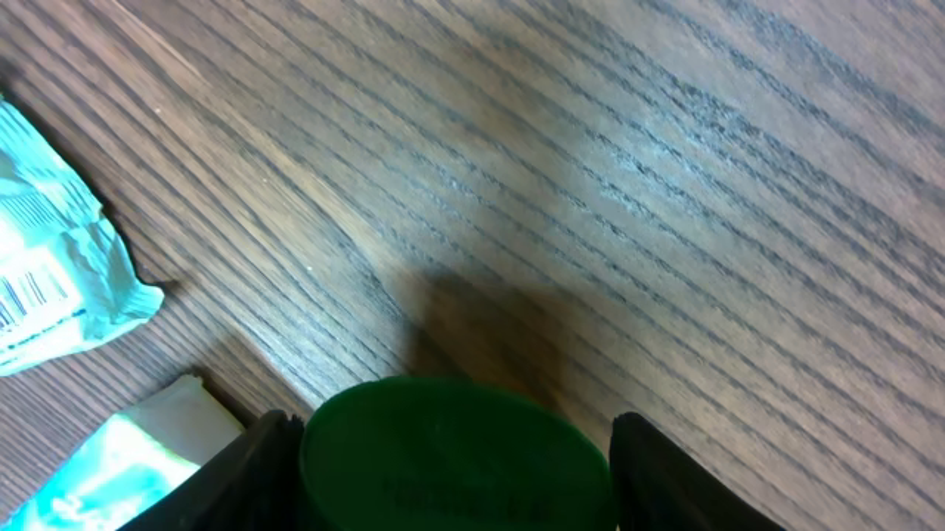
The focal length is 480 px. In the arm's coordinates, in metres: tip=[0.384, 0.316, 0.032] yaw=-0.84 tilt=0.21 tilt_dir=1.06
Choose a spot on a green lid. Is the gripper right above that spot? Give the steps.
Green lid: pixel (434, 455)
Where the gripper would land: (467, 438)
Gap right in the picture: about -0.005 m
Gap up in the picture: about 0.000 m
Picture right, in the arm's axes = (cos(yaw), sin(yaw)) = (cos(-0.84), sin(-0.84)) = (0.667, -0.745)
Picture up, in the arm's axes = (-sin(yaw), cos(yaw)) = (0.745, 0.667)
Move = gap right * picture right + gap up * picture up = -0.005 * (0.667, -0.745) + 0.000 * (0.745, 0.667) = (-0.003, 0.004) m
New position = tip + move = (0.384, 0.316) + (-0.003, 0.004) = (0.381, 0.320) m
Length of the move = sqrt((-0.003)^2 + 0.004^2) = 0.005 m
Lined up (within 0.02 m)? 0.005 < 0.02, so yes
